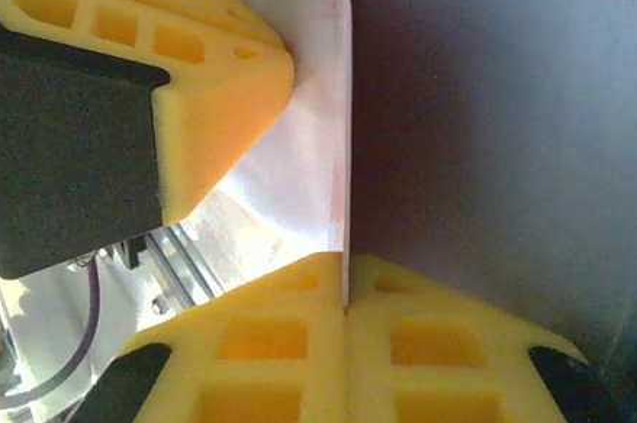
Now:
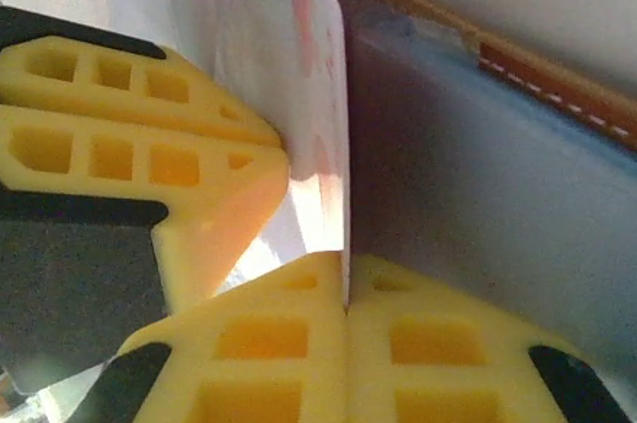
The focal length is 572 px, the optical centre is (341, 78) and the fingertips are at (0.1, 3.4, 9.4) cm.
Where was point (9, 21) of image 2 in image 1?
out of view
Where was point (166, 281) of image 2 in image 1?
[163, 153]
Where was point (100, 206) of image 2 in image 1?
[101, 61]
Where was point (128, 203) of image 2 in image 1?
[130, 64]
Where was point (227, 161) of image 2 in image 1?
[232, 50]
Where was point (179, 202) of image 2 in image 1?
[182, 73]
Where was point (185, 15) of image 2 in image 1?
out of view
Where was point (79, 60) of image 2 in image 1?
out of view
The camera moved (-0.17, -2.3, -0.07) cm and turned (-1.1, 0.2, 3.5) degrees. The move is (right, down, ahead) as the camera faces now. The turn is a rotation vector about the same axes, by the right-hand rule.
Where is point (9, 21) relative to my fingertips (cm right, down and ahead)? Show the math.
Same point in image 1: out of view, so can't triangulate
Depth: about 12.1 cm
Right of the camera = (x - centre x) * depth / focal length = (9 - 341) * 12.1 / 572 = -7.0 cm
Down from the camera = (y - centre y) * depth / focal length = (21 - 78) * 12.1 / 572 = -1.2 cm
From the fingertips = (right, down, depth) - fingertips = (-7.0, -1.2, 12.1) - (0.1, 3.4, 9.4) = (-7.1, -4.6, 2.7) cm
Would closing now pinch that exact spot? no
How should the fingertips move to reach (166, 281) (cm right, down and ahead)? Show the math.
Same point in image 1: (163, 153)
Lens distortion: small
Corrected for the turn = (163, 153) rotated by (1.1, -0.2, -3.5) degrees = (166, 153)
Disparity in y = 153 - 281 = -128 px
Pixels from centre = 153 - 78 = 75 px
Depth = (focal length * move down - pixels from centre * move ahead) / disparity = (572 * (-2.3) - 75 * (-0.07)) / (-128) = (-1315.6 - (-5.25)) / (-128) = -1310.35 / (-128) = 10.2 cm
Right of the camera = (x - centre x) * depth / focal length = (166 - 341) * 10.2 / 572 = -3.1 cm
Down from the camera = (y - centre y) * depth / focal length = (281 - 78) * 10.2 / 572 = 3.6 cm
From the fingertips = (right, down, depth) - fingertips = (-3.1, 3.6, 10.2) - (0.1, 3.4, 9.4) = (-3.2, 0.2, 0.8) cm
Would closing now pinch that exact spot? maybe
